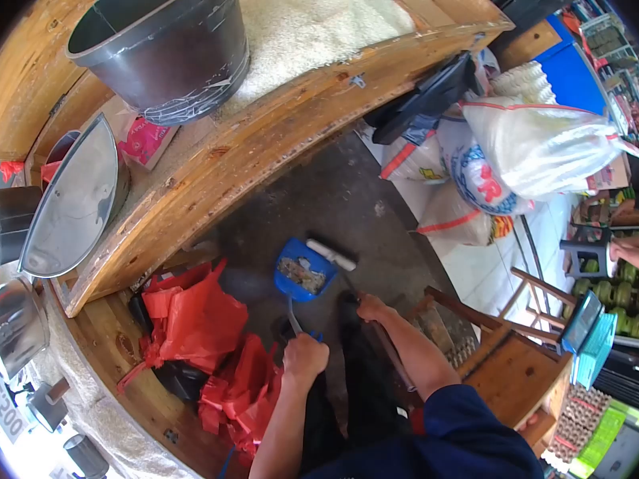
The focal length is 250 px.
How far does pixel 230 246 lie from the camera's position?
1110 millimetres

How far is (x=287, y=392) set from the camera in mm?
330

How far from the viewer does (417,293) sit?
1157 mm

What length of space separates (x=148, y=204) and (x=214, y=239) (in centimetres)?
84.7

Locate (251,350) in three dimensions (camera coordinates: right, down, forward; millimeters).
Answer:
(-202, 328, 654)

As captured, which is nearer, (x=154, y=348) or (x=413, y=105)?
(x=154, y=348)

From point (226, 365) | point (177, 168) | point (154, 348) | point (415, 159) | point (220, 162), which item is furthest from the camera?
point (415, 159)

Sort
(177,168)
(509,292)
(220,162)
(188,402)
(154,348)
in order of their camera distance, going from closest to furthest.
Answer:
(177,168)
(220,162)
(154,348)
(188,402)
(509,292)

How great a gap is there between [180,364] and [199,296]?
0.189 metres

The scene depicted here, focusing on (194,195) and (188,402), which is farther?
(188,402)

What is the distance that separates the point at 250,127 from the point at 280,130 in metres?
0.121

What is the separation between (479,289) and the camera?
114.5 cm

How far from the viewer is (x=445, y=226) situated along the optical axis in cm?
98.0

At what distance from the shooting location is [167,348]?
0.451 meters

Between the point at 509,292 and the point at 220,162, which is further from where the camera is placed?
the point at 509,292

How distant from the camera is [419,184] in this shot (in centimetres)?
107.0

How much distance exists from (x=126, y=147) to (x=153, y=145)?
0.175ft

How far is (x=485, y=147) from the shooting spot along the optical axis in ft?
1.865

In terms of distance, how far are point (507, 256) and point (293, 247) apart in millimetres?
1278

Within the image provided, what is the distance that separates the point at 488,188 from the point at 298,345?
0.702 meters

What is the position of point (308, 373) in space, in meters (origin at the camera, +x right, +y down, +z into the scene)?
(-0.018, 0.213, 0.350)

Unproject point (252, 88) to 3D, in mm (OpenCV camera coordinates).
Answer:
(-92, -210, 283)

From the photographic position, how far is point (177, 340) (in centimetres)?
48.3
